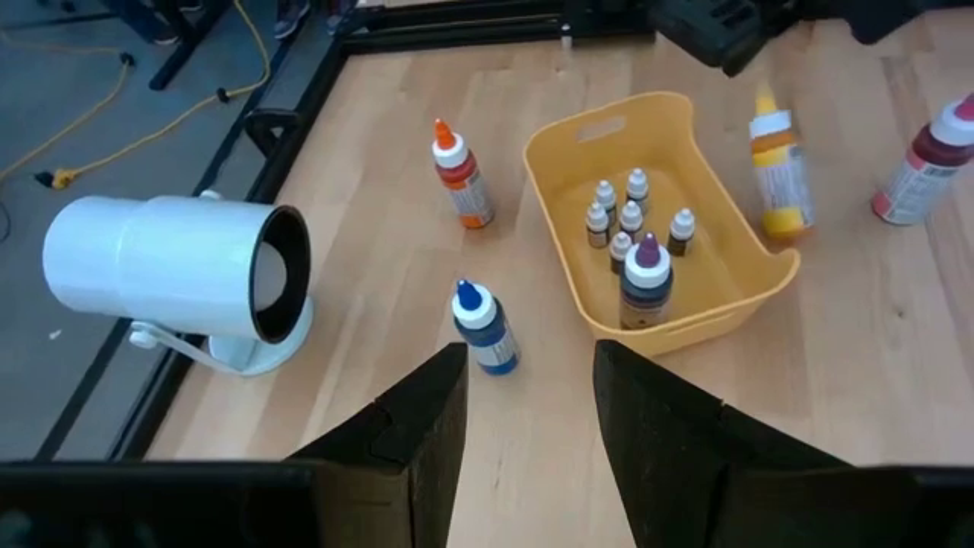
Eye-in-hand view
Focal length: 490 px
Scanning sideways across the image, starting from which edge, left or right, would the dark red bottle at [929, 168] turn up later?
Left
If I tell a helper to swap the dark red bottle at [929, 168] with the blue-capped bottle at [486, 329], in which direction would they carry the dark red bottle at [929, 168] across the image, left or right?
Left
